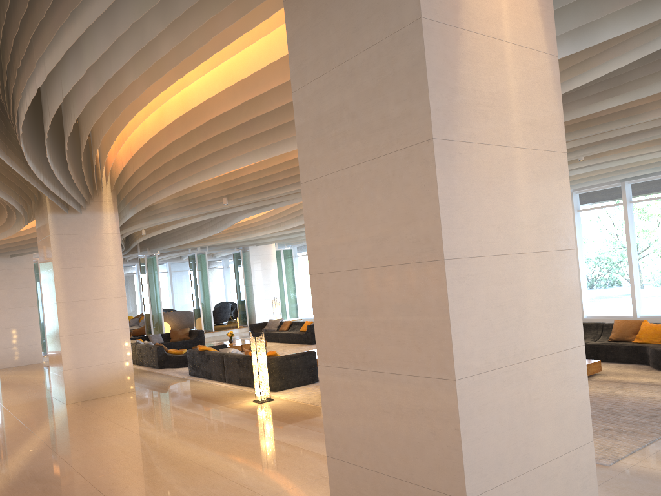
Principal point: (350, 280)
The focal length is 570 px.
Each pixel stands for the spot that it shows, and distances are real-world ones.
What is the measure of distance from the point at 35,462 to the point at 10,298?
13736mm

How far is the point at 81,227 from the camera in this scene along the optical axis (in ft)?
35.6

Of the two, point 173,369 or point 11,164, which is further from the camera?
point 173,369

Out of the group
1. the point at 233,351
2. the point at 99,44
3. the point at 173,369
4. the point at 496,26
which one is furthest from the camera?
the point at 173,369

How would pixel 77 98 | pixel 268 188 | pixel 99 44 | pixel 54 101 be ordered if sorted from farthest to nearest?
1. pixel 268 188
2. pixel 77 98
3. pixel 54 101
4. pixel 99 44

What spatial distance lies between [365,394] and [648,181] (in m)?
12.6

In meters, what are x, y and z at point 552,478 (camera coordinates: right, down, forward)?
(1.21, 1.18, 3.42)

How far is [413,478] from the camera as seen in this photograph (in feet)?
10.7

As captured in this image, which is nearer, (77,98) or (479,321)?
(479,321)

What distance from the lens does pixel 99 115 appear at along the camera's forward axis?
236 inches

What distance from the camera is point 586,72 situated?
18.3 ft

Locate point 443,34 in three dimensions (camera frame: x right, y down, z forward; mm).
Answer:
(496, -1307, 3036)

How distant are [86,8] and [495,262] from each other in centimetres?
289

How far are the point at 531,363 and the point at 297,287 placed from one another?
2272 centimetres

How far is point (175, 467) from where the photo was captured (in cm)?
608

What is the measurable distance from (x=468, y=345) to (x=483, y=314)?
0.21 meters

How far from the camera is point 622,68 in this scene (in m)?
6.19

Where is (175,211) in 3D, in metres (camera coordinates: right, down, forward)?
(-3.80, -1.52, 12.48)

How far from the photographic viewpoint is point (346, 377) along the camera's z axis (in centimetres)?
369

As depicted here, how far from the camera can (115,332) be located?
36.5 ft

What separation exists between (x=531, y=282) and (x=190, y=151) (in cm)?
607

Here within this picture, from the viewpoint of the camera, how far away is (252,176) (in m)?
10.4

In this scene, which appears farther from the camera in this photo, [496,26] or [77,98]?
[77,98]
